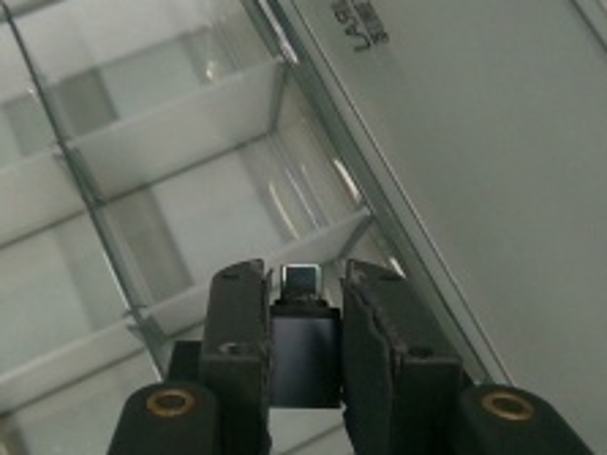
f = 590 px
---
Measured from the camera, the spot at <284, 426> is 17.0 centimetres away.
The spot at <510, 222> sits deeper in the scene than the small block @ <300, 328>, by 10.8 centimetres.
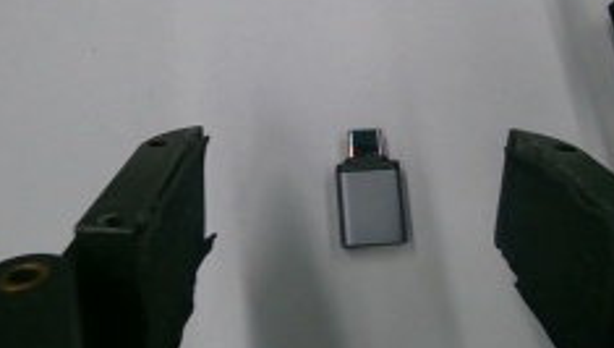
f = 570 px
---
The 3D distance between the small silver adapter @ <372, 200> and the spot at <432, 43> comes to 4.4 centimetres.
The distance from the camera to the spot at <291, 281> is 12.9 centimetres.
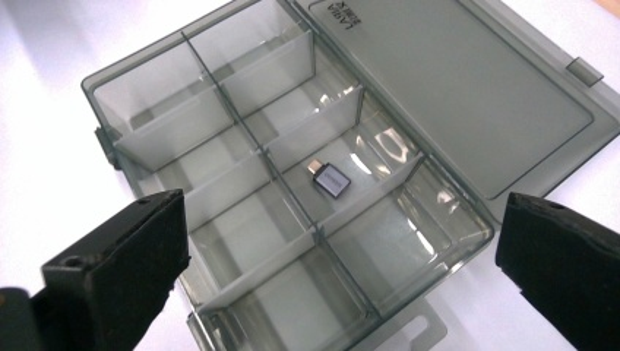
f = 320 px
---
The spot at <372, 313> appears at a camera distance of 13.8 centimetres.
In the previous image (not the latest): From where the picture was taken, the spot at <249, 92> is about 13.8 centimetres away.
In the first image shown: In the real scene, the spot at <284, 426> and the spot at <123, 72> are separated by 12.7 centimetres, point to point.
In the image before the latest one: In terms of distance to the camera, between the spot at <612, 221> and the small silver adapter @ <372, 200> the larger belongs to the small silver adapter @ <372, 200>.
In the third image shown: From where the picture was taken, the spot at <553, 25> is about 22.6 centimetres away.
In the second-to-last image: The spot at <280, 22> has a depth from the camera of 14.1 centimetres.
